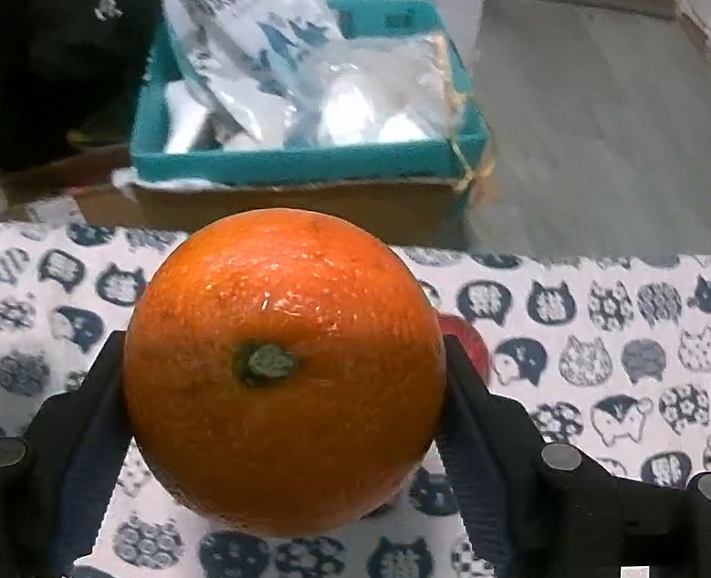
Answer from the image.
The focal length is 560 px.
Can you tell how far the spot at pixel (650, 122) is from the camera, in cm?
Somewhere near 115.1 cm.
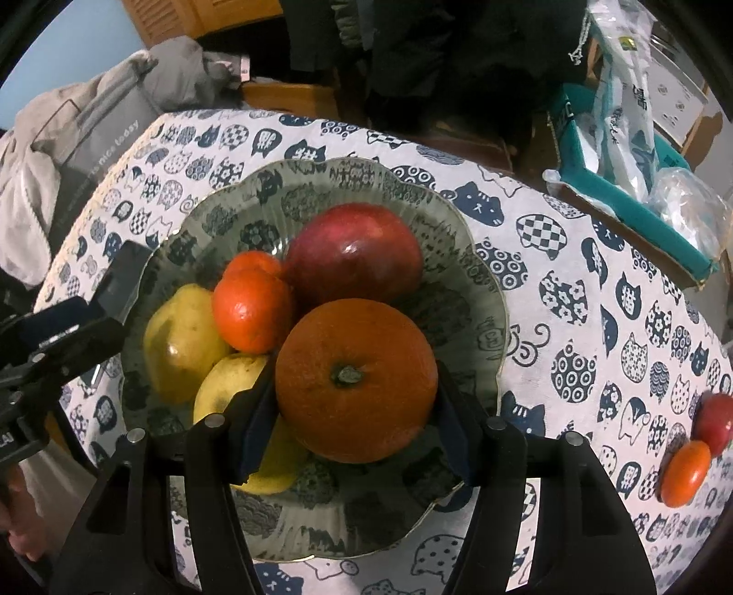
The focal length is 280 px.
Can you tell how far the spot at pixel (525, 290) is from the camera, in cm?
Somewhere near 14.8 cm.
